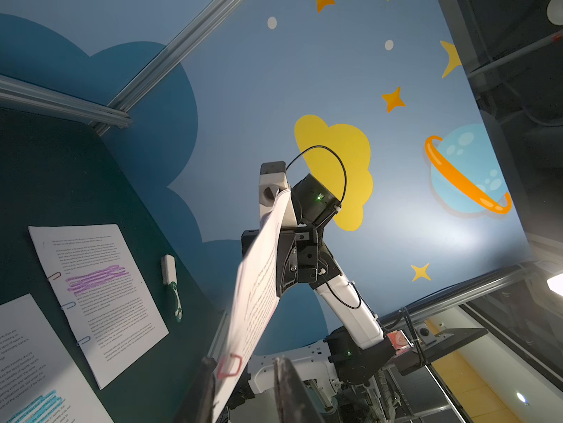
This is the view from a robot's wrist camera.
Prompt: Should the TCP slide left or right to align with the red paperclip at x=221, y=375?
Response: left

